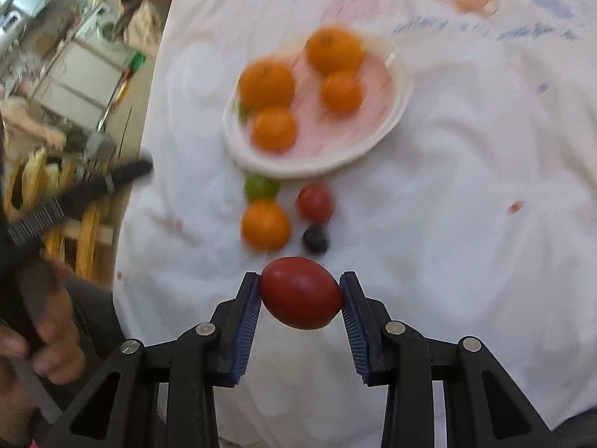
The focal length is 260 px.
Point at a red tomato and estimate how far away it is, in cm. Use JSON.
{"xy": [301, 292], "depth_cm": 10.3}
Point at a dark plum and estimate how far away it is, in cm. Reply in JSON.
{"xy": [316, 239], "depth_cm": 20.6}
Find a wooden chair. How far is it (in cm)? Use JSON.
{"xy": [77, 223], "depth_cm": 115.3}
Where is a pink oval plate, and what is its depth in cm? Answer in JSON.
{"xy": [378, 135], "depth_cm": 19.6}
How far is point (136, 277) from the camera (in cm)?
26.9
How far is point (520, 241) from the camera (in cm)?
13.7
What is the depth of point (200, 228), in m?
0.254
